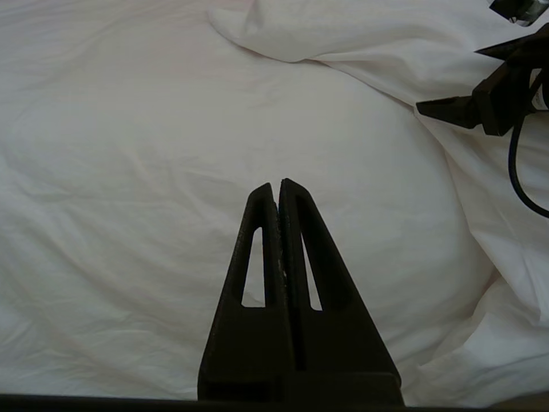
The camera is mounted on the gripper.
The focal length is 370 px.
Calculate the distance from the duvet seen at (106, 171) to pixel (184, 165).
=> approximately 9.1 cm
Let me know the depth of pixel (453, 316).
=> approximately 43.4 cm
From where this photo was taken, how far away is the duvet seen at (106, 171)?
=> approximately 41.2 cm
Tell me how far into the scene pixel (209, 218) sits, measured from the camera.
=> approximately 41.1 cm
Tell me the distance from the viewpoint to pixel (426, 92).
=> approximately 43.0 cm
